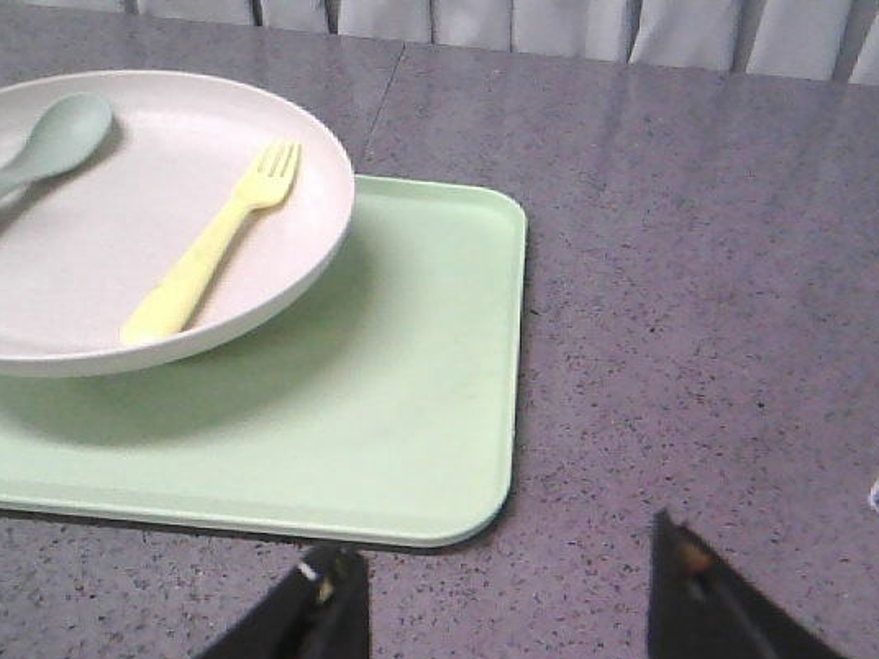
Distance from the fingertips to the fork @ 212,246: 36 cm.
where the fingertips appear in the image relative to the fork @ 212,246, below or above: Below.
